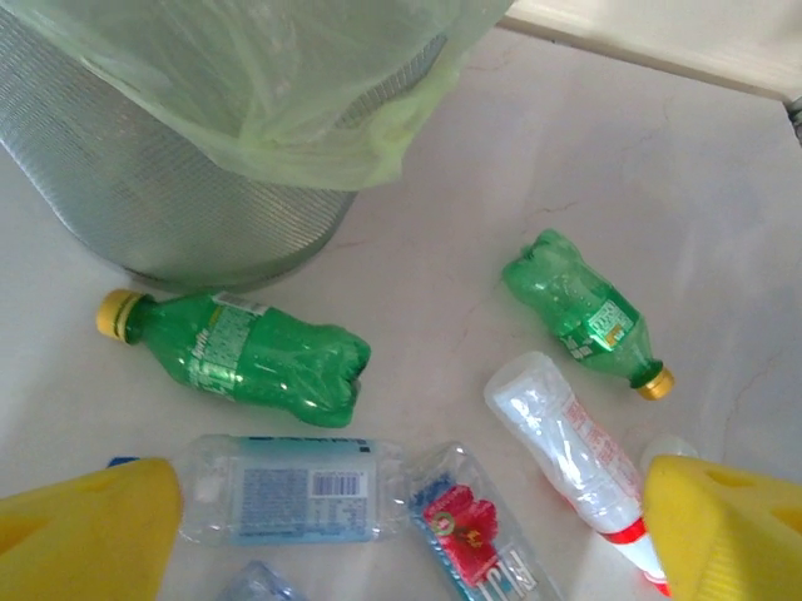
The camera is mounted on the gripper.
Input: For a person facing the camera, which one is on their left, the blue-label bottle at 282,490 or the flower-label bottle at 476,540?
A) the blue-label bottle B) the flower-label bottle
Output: B
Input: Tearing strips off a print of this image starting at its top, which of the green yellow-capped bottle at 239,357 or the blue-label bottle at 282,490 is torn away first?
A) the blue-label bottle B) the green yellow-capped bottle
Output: B
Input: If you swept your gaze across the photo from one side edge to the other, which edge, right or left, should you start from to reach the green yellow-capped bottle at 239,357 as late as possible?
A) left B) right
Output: B
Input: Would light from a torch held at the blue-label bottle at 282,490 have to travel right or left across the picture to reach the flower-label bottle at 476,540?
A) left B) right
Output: B
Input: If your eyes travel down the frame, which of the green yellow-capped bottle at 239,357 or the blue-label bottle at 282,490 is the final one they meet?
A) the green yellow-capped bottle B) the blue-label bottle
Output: B
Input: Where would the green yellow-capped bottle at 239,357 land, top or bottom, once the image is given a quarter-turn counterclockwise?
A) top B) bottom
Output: B
